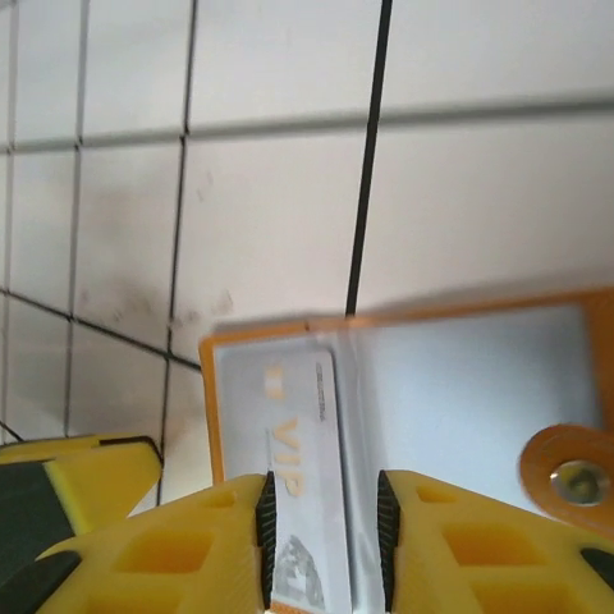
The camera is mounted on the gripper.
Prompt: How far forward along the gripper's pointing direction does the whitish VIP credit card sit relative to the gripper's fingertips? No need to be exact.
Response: 9 cm or so.

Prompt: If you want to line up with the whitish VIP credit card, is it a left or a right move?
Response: Pretty sure it's left.

